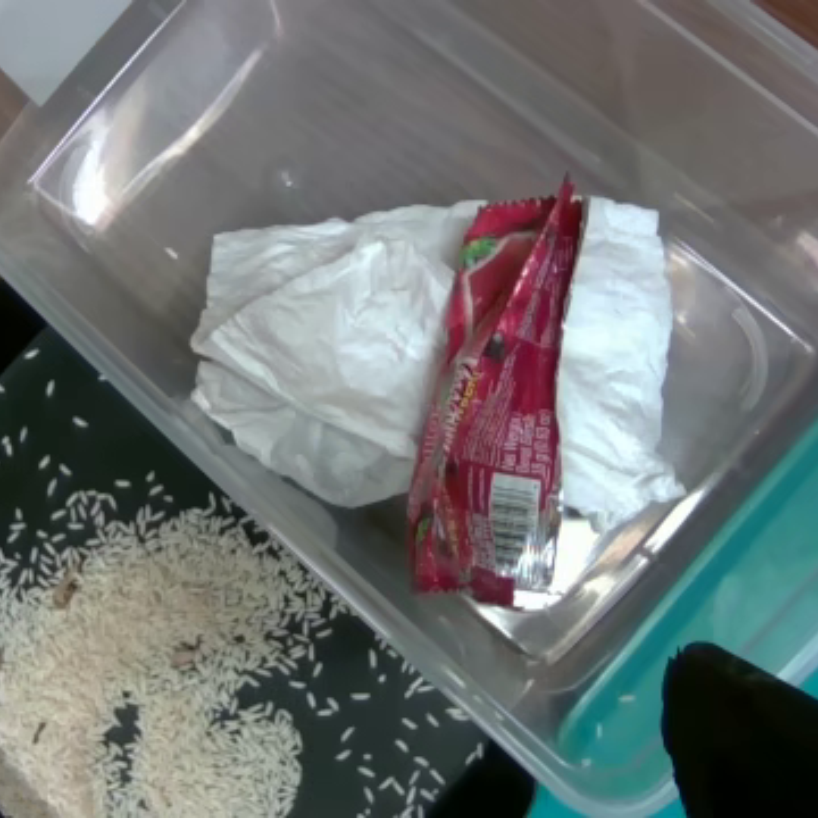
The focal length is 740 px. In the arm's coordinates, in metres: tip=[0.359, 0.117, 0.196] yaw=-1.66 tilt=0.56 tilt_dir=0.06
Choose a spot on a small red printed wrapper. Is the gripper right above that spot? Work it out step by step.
Small red printed wrapper: at (482, 512)
Spot straight below the gripper: (349, 577)
Error right in the picture ~ 0.041 m
Error up in the picture ~ 0.016 m
Picture right, in the arm's axes = (cos(yaw), sin(yaw)) = (cos(-1.66), sin(-1.66)) = (-0.089, -0.996)
Picture up, in the arm's axes = (-sin(yaw), cos(yaw)) = (0.996, -0.089)
Move = error right * picture right + error up * picture up = 0.041 * (-0.089, -0.996) + 0.016 * (0.996, -0.089) = (0.012, -0.042) m
New position = tip + move = (0.359, 0.117) + (0.012, -0.042) = (0.371, 0.075) m
Distance to move = sqrt(0.012**2 + (-0.042)**2) = 0.044 m
Lined up (within 0.02 m)? 0.044 >= 0.02, so no
